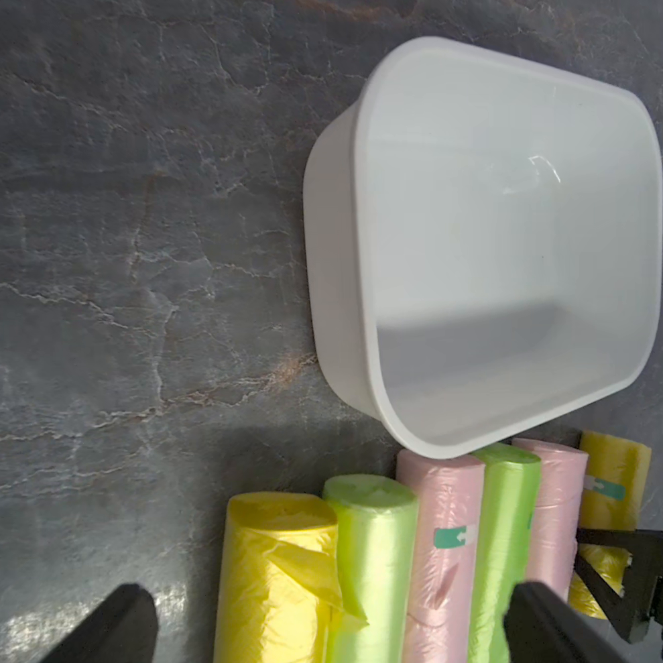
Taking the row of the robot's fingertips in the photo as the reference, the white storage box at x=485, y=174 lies above it.
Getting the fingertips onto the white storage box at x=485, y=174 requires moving 10.6 cm right, 5.2 cm up and 24.7 cm forward.
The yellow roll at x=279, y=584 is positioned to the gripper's left.
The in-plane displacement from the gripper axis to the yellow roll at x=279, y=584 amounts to 1.7 cm left and 7.5 cm down.
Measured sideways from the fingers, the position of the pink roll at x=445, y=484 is 6.5 cm right.
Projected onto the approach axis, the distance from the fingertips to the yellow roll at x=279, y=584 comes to 6.3 cm.
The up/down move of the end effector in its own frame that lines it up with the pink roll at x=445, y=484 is 7.9 cm down.
